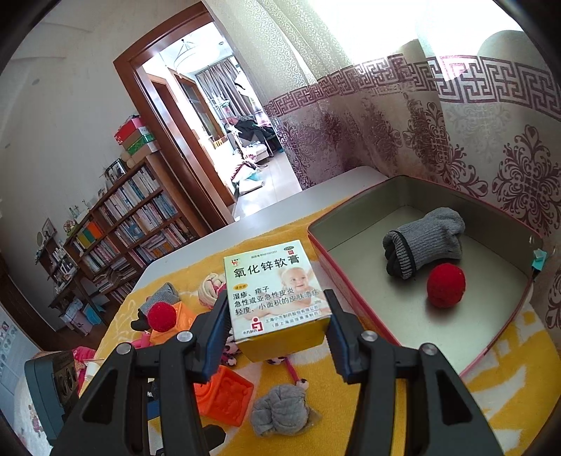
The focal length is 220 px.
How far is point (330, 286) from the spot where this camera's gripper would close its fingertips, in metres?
0.144

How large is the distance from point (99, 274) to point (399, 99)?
8.803 ft

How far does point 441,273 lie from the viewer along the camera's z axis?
0.493ft

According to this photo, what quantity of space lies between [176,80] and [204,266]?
3437 mm

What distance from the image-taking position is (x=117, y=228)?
1556 mm

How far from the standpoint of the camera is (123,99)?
111.5 cm

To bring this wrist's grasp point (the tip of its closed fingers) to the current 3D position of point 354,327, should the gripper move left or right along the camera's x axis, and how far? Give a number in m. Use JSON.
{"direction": "right", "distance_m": 0.032}

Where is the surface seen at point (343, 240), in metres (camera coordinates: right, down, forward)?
(0.097, 0.001, 0.303)

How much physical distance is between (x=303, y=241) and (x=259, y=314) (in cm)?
27.2

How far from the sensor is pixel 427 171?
12.10 inches

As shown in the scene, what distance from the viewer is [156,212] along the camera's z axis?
5.024 ft

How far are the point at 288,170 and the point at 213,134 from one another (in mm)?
1696

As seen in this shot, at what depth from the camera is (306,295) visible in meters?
0.100

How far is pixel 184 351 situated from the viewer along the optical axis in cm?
6.8

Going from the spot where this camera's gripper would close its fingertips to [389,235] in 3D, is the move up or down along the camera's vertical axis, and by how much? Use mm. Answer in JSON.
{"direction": "up", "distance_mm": 41}

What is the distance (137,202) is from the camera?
4.811 ft

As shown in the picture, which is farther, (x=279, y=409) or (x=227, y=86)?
(x=227, y=86)

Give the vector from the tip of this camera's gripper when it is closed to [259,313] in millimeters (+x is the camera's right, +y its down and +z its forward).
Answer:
(-9, -3, -35)

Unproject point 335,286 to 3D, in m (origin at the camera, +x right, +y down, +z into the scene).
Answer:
(0.072, 0.057, 0.252)

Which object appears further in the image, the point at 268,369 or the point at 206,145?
the point at 206,145

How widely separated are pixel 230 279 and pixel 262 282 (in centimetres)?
1.7

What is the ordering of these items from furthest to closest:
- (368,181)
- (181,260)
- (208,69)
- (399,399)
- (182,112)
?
(208,69) > (182,112) > (181,260) > (368,181) > (399,399)

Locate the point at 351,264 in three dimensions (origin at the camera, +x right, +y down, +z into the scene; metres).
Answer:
(0.097, 0.031, 0.264)

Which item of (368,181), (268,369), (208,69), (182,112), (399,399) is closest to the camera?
(399,399)

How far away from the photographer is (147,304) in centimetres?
33.7

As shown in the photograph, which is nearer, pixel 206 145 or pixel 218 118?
pixel 206 145

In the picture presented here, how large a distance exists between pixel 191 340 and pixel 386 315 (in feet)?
0.604
